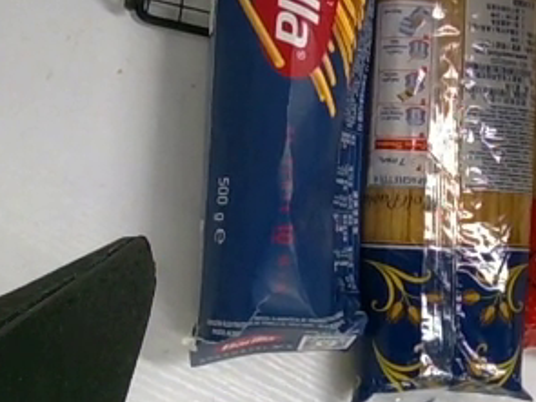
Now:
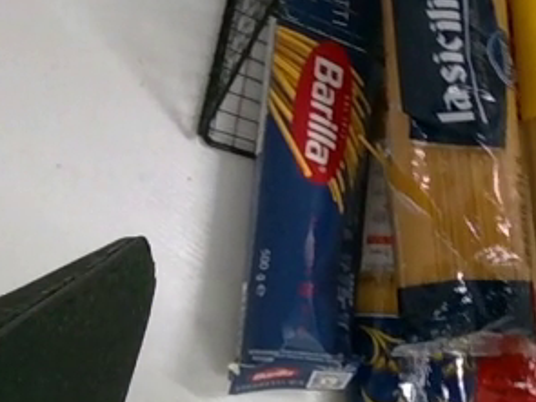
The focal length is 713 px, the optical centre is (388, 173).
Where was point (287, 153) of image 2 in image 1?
[249, 33]
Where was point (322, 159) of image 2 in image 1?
[300, 39]
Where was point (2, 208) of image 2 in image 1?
out of view
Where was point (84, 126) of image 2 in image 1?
out of view
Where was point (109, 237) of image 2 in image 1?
[9, 163]
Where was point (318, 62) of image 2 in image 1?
out of view
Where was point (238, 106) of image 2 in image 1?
out of view
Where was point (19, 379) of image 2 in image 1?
on the gripper
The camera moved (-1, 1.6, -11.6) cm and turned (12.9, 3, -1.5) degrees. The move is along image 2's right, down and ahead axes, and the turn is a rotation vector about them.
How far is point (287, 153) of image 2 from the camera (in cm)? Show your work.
In image 1: (249, 33)
Lens distortion: small
Corrected for the turn = (249, 33) rotated by (-12.9, -3, 1.5) degrees = (214, 191)
Disparity in x = 214 - 287 = -73 px
Pixels from centre = 214 - 388 = -174 px
Depth = (focal length * move right - pixels from centre * move ahead) / disparity = (713 * (-1) - (-174) * (-11.6)) / (-73) = (-713 - 2018.4) / (-73) = -2731.4 / (-73) = 37.4 cm
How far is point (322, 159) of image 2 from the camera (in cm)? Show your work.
In image 1: (300, 39)
Lens distortion: small
Corrected for the turn = (300, 39) rotated by (-12.9, -3, 1.5) degrees = (265, 198)
Disparity in x = 265 - 322 = -57 px
Pixels from centre = 265 - 388 = -123 px
Depth = (focal length * move right - pixels from centre * move ahead) / disparity = (713 * (-1) - (-123) * (-11.6)) / (-57) = (-713 - 1426.8) / (-57) = -2139.8 / (-57) = 37.5 cm
